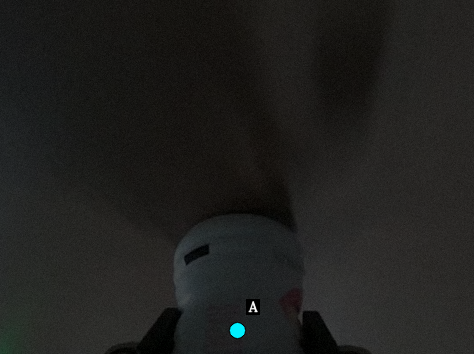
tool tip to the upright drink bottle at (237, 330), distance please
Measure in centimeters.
4 cm
